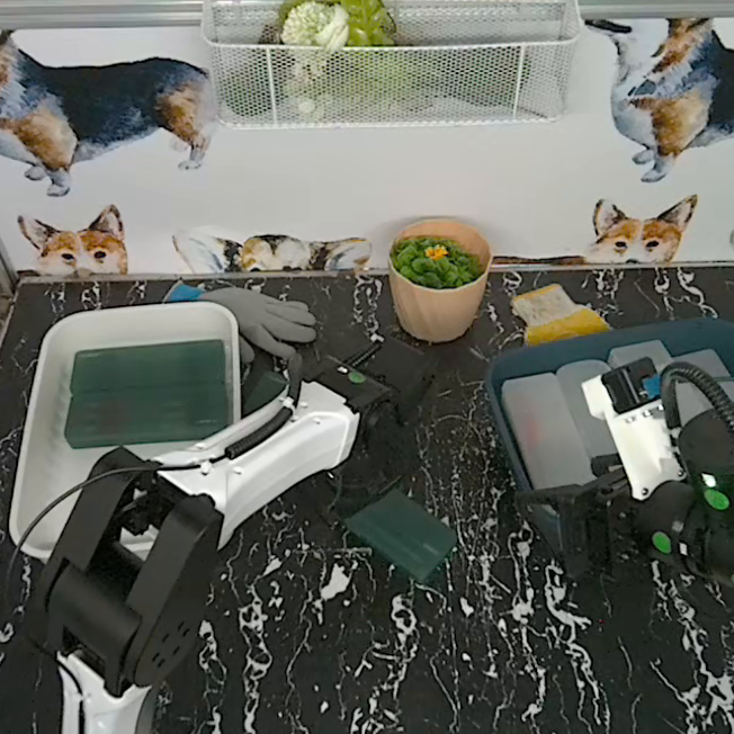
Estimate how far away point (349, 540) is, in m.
0.97
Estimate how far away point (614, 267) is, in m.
1.26
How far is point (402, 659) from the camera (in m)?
0.88
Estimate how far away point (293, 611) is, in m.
0.92
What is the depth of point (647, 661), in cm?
88.1
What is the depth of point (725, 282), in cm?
123.4
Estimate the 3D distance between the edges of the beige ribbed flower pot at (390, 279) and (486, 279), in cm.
12.5
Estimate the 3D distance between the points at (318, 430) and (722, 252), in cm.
88.6
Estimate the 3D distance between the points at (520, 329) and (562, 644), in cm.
44.2
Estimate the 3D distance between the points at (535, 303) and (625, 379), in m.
0.62
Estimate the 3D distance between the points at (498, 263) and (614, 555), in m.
0.74
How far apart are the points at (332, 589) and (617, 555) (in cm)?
42.3
